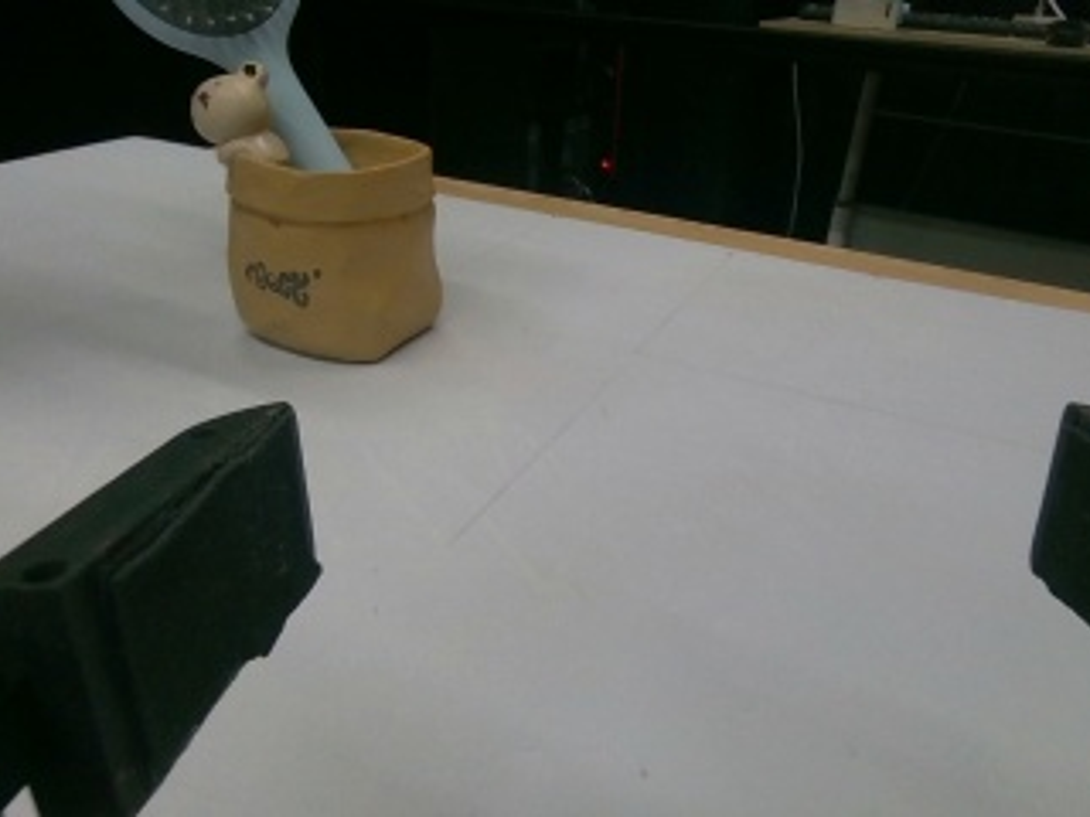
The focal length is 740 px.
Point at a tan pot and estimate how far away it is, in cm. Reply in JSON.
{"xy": [335, 287], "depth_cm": 27.8}
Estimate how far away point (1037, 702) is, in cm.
17.1
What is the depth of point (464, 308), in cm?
34.9
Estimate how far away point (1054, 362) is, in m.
0.32
